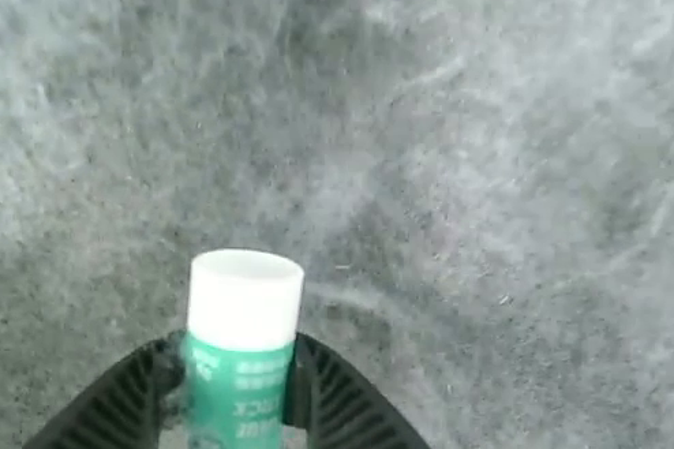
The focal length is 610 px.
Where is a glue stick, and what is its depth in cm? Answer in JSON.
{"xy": [239, 388], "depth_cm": 11.6}
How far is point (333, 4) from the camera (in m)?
0.17
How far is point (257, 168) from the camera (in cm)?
17.5
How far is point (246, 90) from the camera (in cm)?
17.3
